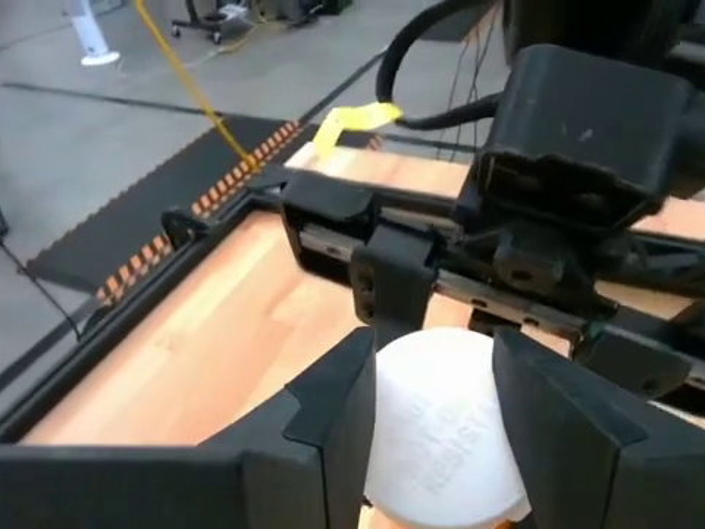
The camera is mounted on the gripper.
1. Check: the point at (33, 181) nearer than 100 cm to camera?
no
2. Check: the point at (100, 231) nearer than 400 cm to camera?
yes
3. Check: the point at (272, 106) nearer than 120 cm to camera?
no
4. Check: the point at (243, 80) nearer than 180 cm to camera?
no
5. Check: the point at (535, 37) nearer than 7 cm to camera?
no
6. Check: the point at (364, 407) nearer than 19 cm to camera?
yes
